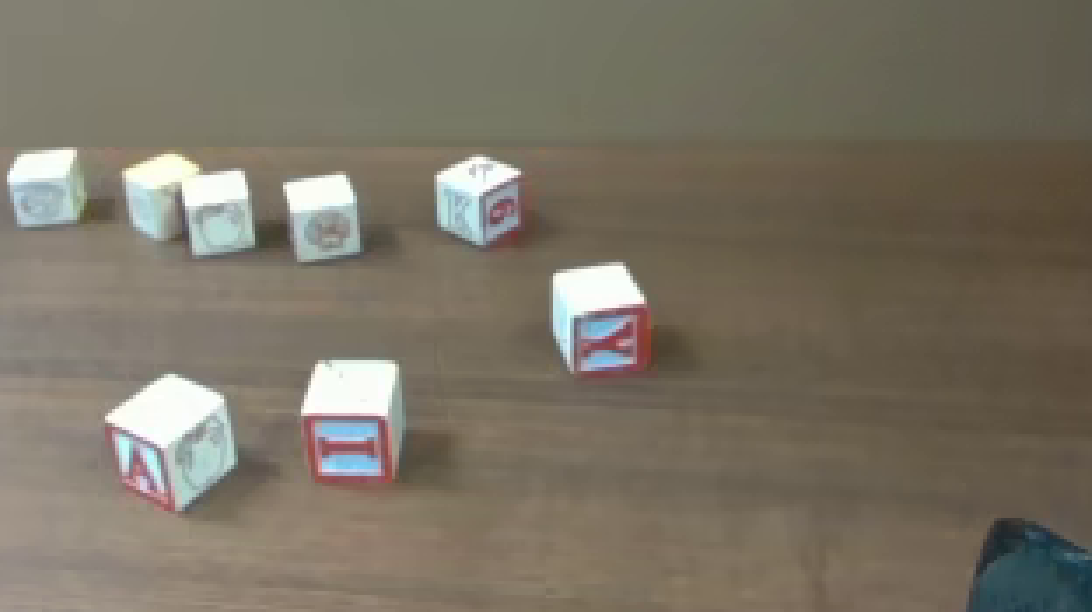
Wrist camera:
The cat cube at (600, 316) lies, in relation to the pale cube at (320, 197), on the right side of it in the image.
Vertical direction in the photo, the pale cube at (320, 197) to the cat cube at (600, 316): down.
